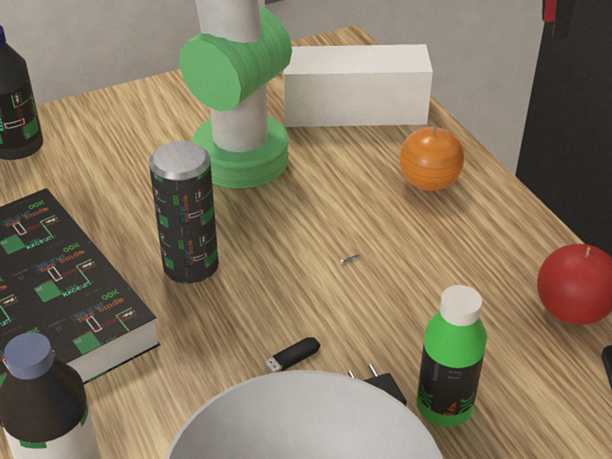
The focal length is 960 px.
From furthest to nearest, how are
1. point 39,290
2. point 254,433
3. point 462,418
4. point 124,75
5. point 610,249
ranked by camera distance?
point 124,75 → point 610,249 → point 39,290 → point 462,418 → point 254,433

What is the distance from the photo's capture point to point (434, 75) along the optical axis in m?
2.62

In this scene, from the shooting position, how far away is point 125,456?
2.489ft

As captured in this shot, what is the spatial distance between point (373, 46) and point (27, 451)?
61.6 centimetres

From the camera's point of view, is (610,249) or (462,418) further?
(610,249)

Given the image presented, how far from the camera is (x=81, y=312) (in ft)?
2.71

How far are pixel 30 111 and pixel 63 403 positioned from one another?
18.13 inches

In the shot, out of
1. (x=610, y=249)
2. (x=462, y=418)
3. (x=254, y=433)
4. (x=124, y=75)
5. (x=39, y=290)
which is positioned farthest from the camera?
(x=124, y=75)

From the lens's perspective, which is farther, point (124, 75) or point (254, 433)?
point (124, 75)

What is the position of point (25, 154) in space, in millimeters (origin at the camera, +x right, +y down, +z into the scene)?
(-305, -82, 1042)

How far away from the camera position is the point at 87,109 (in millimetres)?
1111

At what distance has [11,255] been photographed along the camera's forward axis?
2.877 ft

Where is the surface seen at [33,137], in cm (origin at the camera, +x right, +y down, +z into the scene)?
(-29.6, -10.0, 103.8)

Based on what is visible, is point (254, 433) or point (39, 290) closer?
point (254, 433)

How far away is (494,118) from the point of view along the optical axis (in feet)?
8.11

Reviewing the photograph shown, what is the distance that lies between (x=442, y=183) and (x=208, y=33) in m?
0.28

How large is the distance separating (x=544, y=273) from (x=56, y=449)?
0.44 m

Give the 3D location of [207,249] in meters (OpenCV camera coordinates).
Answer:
(-0.090, 0.019, 0.877)

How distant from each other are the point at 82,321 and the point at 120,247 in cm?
13.6

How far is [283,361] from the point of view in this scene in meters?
0.82

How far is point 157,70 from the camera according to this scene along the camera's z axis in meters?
1.56

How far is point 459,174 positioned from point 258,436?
382 millimetres

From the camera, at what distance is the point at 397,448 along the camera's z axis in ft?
2.33
